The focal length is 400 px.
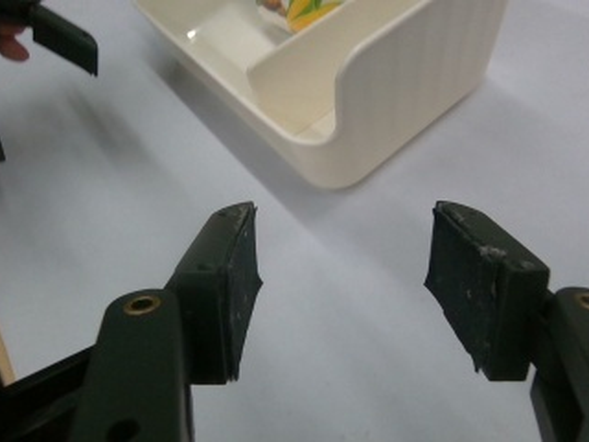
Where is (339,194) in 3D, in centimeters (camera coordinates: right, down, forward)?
(2.6, -1.5, 22.3)

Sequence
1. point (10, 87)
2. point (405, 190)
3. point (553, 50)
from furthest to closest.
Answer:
point (10, 87), point (553, 50), point (405, 190)

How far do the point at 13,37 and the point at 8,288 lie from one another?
0.488 feet

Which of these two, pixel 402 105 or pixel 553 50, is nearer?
pixel 402 105

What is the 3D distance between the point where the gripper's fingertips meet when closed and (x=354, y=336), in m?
0.082

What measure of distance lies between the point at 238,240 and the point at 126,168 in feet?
0.749

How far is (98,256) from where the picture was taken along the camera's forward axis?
0.814 feet

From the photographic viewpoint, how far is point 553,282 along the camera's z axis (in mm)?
166

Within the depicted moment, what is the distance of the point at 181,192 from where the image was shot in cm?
25.8

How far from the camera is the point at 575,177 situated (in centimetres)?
18.8

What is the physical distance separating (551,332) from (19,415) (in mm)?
86

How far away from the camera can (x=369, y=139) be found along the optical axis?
0.619 ft

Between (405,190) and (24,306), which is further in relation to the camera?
(24,306)

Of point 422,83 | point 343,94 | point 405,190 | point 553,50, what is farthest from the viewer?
point 553,50

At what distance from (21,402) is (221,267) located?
36mm

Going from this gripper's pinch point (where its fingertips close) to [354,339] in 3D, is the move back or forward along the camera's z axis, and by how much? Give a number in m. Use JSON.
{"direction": "forward", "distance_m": 0.067}

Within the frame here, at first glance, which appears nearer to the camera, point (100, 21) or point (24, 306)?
point (24, 306)

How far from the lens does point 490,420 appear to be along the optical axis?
0.482ft

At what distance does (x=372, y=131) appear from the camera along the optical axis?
18.7cm

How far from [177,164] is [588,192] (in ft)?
0.778

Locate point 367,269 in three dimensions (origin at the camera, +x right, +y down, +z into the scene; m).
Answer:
(0.036, 0.024, 0.194)

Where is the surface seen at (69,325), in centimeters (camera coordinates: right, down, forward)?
(-12.4, 5.7, 22.8)

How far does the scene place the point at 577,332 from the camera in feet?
0.190

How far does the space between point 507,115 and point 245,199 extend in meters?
0.158

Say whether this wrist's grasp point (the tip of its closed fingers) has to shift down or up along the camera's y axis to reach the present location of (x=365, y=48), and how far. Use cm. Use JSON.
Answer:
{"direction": "up", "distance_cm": 6.9}

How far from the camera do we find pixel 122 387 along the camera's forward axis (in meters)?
0.054

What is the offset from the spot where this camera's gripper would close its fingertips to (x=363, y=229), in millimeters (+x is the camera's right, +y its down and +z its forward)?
(20, -2, 95)
